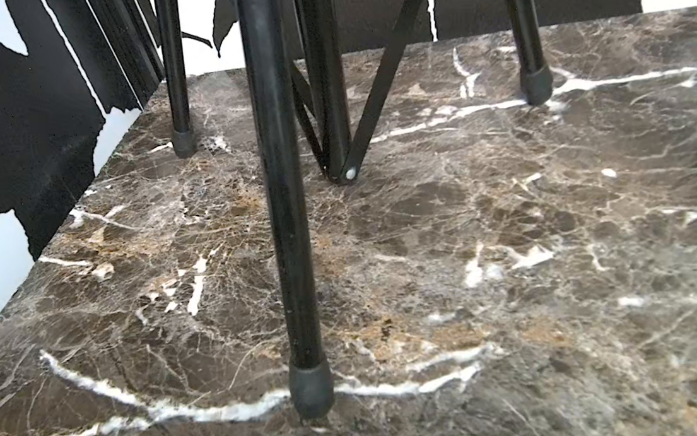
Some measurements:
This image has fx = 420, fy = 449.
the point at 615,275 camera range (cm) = 20.6
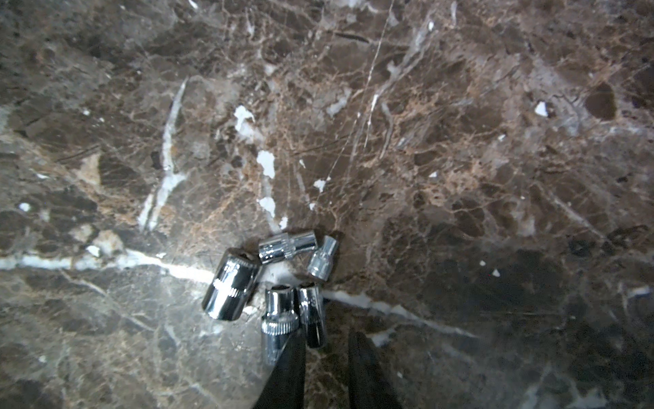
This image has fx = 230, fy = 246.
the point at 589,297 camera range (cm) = 11.3
